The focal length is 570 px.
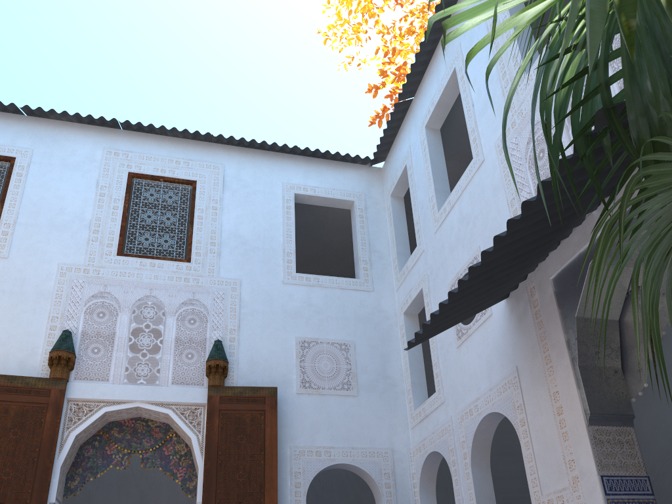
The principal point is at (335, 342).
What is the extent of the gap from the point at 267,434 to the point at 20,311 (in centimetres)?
227

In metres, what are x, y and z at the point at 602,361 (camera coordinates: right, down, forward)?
(1.38, 0.10, 2.99)

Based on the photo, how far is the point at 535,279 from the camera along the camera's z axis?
3342 mm

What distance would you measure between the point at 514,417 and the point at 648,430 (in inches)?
162

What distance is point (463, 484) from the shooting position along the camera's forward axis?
4.08 meters

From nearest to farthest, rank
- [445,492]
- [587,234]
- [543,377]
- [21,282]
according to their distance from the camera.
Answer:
[587,234]
[543,377]
[21,282]
[445,492]

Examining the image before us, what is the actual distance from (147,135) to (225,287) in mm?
1902

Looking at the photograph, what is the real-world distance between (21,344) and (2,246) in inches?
37.5

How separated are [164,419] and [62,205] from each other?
2215mm

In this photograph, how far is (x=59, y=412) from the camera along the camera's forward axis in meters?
4.38

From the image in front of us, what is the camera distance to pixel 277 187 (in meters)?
5.96

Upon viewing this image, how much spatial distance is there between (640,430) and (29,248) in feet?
22.2

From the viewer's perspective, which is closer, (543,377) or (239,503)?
(543,377)

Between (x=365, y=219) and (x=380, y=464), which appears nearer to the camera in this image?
(x=380, y=464)

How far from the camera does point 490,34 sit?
5.65ft

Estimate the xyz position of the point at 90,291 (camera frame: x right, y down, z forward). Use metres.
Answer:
(-2.11, -0.45, 4.95)

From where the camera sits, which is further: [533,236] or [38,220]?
[38,220]

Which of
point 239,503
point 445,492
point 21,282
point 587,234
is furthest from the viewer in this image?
point 445,492

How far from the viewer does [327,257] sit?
26.3ft

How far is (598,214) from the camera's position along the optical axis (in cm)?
285

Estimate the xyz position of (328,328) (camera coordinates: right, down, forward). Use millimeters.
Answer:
(-71, -134, 5377)

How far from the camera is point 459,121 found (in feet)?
19.3

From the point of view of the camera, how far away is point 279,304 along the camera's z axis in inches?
211
